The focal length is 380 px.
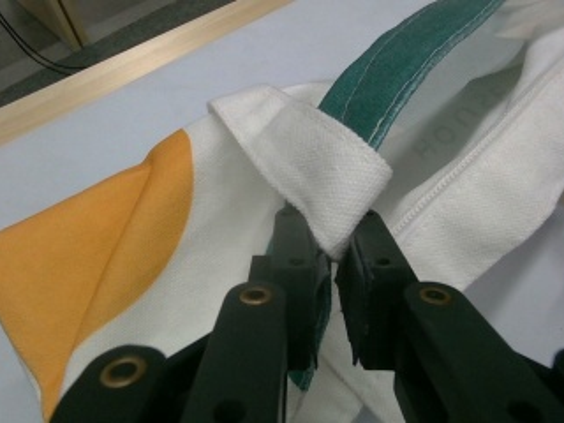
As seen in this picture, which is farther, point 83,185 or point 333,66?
point 333,66

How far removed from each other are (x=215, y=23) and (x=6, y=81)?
47.85 inches

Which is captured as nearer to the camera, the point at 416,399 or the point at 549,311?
the point at 416,399

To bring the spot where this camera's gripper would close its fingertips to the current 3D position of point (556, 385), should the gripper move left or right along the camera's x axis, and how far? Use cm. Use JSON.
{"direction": "right", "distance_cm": 3.0}

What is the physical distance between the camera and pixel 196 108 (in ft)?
1.177

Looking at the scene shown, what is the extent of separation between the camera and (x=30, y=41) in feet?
4.731

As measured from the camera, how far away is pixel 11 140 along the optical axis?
33.5 cm

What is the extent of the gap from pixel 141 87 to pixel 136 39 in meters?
1.304

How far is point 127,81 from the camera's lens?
402mm

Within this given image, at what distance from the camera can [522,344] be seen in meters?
0.257

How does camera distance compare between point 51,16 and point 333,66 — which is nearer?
point 333,66

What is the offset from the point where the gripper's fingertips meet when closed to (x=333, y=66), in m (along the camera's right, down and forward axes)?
(0.042, -0.157, 0.278)

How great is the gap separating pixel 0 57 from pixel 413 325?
5.657ft

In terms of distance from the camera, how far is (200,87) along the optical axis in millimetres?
373

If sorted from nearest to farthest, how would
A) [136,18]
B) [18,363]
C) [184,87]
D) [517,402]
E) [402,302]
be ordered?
1. [517,402]
2. [402,302]
3. [18,363]
4. [184,87]
5. [136,18]

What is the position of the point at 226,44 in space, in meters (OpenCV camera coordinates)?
(-0.059, -0.177, 0.405)

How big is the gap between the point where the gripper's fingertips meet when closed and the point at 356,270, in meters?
0.029

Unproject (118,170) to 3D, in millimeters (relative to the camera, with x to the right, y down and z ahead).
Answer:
(-137, -35, 322)

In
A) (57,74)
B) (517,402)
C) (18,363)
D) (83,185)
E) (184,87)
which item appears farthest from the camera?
(57,74)

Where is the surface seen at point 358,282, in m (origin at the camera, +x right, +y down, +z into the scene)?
(0.017, 0.016, 0.083)

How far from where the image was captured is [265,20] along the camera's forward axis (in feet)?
1.409

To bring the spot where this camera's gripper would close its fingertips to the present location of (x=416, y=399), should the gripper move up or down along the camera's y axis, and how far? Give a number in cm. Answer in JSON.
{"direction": "down", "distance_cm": 2.6}

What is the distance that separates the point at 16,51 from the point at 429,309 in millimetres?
1721

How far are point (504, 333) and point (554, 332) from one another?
36 mm

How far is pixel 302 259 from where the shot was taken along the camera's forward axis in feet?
0.273

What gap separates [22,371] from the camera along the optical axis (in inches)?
9.46

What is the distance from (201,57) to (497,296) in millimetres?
347
